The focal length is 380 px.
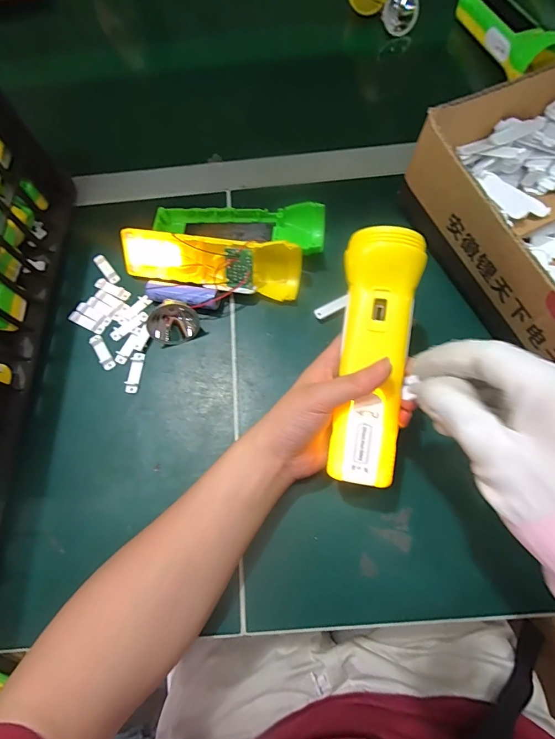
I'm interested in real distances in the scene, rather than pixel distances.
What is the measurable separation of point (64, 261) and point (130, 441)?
199 millimetres

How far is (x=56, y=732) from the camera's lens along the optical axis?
19.9cm

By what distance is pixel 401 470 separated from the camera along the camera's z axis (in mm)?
293

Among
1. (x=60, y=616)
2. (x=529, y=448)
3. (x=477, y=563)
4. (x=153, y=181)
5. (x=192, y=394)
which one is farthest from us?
(x=153, y=181)

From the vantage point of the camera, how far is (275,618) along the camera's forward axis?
270 millimetres

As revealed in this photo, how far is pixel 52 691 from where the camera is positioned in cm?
20.5

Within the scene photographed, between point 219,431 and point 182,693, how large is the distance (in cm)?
26.8

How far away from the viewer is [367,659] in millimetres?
355

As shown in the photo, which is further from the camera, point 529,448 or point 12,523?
point 12,523

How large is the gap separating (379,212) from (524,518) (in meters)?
0.314

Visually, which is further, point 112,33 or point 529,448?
point 112,33

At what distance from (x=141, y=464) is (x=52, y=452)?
0.078 metres

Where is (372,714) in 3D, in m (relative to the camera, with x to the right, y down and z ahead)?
(0.081, 0.297, 0.325)

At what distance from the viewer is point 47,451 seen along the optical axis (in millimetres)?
315

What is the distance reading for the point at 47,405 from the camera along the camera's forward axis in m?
0.329

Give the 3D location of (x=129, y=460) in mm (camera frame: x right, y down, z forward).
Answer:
(-122, 75, 310)

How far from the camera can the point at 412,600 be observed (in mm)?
268

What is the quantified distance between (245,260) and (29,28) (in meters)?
0.579

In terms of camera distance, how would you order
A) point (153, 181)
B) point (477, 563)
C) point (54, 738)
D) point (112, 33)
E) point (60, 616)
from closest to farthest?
1. point (54, 738)
2. point (60, 616)
3. point (477, 563)
4. point (153, 181)
5. point (112, 33)

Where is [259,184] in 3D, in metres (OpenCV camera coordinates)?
(-0.019, -0.199, 0.405)

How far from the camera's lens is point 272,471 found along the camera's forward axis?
0.846ft

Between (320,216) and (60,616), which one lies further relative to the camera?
(320,216)

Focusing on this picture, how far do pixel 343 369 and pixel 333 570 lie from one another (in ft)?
0.495
